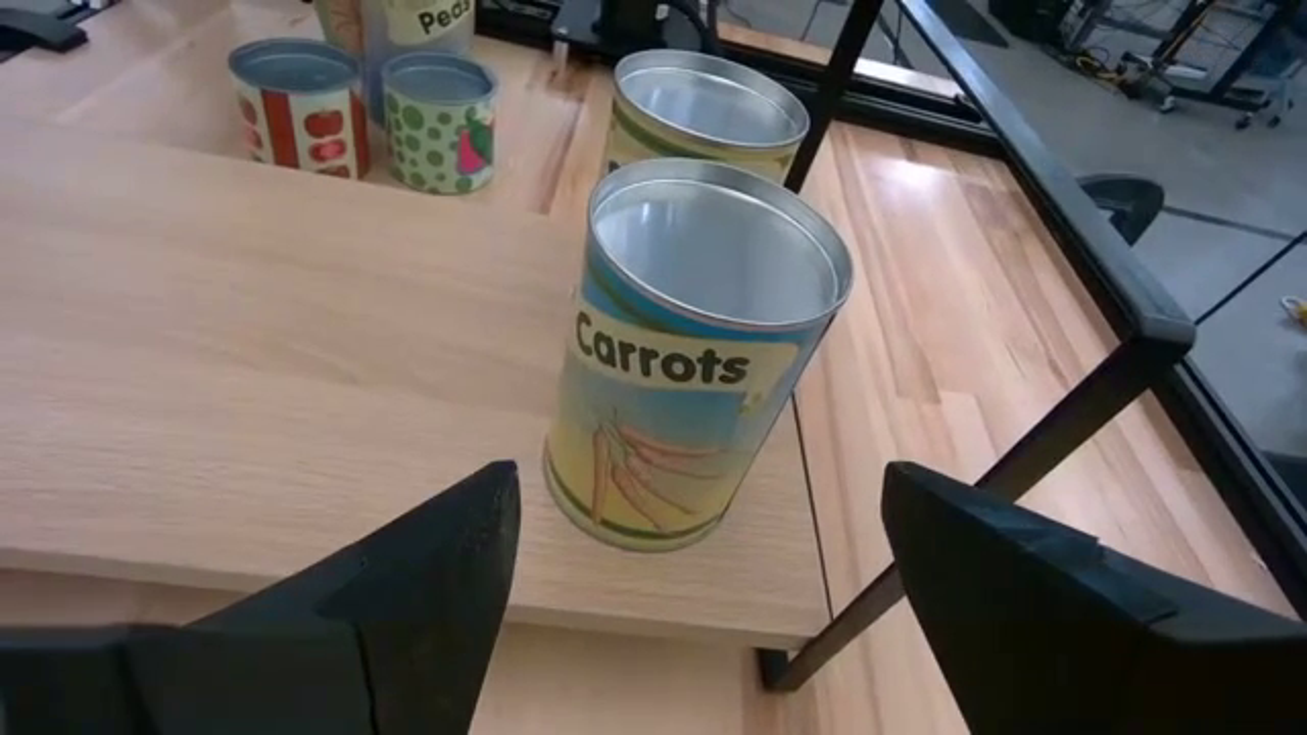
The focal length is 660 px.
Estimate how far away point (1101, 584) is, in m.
0.065
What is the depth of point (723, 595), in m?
0.201
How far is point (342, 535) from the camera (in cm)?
19.0
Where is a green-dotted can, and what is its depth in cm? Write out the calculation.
Position in the image: (442, 84)
Endpoints: (386, 123), (493, 123)
Apparent size = 493 - 386 = 107 px
Real size: about 5.9 cm
Depth = focal length * real size / apparent size = 660 * 5.9 / 107 = 36.4 cm
